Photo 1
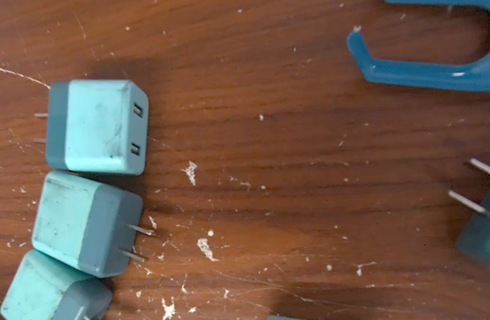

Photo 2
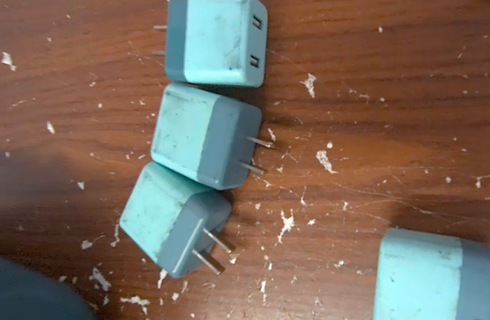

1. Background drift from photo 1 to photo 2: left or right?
right
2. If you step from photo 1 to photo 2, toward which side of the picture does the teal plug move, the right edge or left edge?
right edge
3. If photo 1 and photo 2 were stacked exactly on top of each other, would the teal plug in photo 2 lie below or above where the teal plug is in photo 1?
above
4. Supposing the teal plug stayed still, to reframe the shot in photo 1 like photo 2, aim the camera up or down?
down
